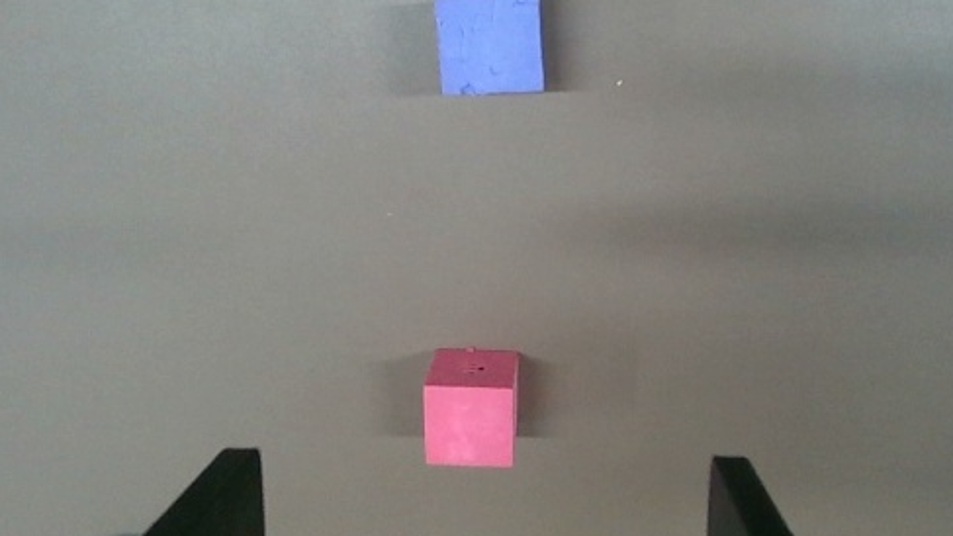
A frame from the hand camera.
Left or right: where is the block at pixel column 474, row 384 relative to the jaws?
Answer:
Left
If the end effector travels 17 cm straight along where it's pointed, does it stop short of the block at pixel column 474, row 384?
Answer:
Yep
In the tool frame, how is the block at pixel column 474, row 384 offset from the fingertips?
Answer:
Left 3.0 cm, down 8.3 cm, forward 33.8 cm
